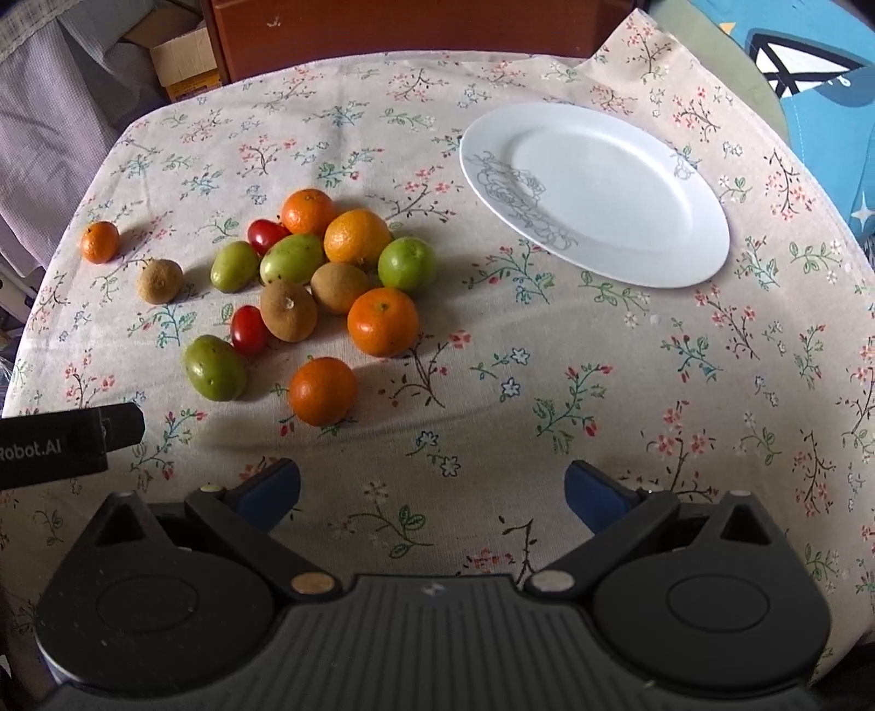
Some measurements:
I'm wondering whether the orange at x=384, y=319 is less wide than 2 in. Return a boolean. true
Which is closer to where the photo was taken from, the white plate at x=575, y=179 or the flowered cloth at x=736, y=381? the flowered cloth
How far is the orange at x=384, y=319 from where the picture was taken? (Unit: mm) 177 mm
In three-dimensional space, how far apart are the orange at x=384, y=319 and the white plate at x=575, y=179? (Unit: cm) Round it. 18 cm
